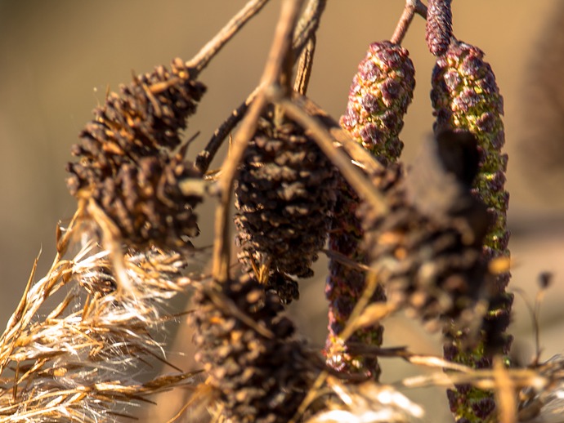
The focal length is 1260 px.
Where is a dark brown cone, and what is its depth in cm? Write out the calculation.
Pixel: (431, 244)
Opposite edges: (425, 144), (448, 330)
Size in the image = √((448 − 425)² + (330 − 144)²) = 187 px
Physical size ≈ 1.7 cm
Depth = focal length × physical size / size in the image = 1260 × 1.7 / 187 = 11.5 cm
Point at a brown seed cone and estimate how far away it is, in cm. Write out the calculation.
Pixel: (284, 205)
Opposite edges: (282, 299), (288, 119)
Size in the image = √((288 − 282)² + (299 − 119)²) = 180 px
Physical size ≈ 1.9 cm
Depth = focal length × physical size / size in the image = 1260 × 1.9 / 180 = 13.3 cm
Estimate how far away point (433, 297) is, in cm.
11.5
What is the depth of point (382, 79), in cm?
13.6
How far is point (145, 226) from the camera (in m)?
0.127
